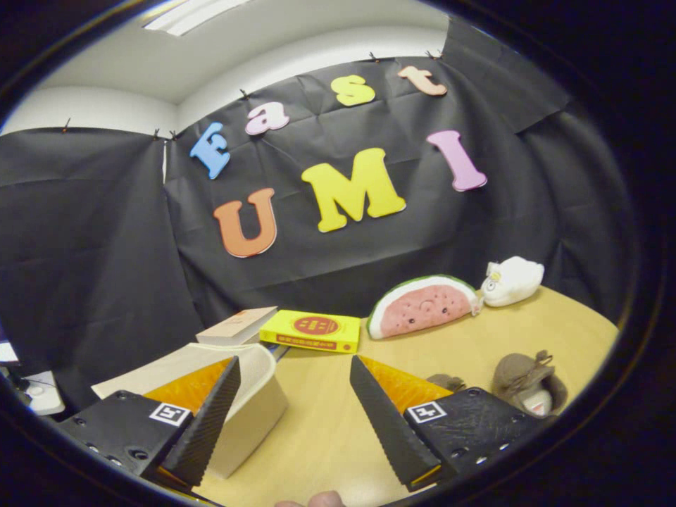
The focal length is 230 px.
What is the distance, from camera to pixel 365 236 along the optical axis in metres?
0.871

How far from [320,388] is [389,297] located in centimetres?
31.4

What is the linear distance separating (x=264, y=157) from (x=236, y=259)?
22.51 inches

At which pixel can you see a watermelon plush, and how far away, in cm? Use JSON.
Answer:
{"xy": [422, 306], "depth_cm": 53.3}

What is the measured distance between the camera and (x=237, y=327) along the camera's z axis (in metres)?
0.583

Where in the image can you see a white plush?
[512, 280]

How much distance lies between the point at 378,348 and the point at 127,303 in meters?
1.056

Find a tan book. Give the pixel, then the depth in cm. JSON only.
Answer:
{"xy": [237, 325], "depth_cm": 60.6}

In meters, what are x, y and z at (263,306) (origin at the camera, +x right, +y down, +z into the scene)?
(-0.328, 0.276, 0.957)

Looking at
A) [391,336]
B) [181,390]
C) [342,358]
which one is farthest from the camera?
[391,336]

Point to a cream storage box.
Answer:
(260, 405)

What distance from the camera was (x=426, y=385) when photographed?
9.7cm

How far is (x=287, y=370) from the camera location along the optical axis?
465mm

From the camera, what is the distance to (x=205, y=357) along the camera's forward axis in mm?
335

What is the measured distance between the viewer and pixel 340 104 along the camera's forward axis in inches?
32.54

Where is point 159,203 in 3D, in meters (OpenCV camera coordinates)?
(-0.987, -0.339, 0.956)

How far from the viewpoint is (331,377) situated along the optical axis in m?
0.408

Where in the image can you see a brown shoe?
(524, 380)

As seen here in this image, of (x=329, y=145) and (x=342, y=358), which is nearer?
(x=342, y=358)

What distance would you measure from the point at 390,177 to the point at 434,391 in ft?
2.864

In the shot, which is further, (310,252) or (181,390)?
(310,252)

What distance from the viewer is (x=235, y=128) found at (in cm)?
94.4

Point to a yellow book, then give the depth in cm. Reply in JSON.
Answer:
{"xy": [313, 331], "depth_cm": 55.8}
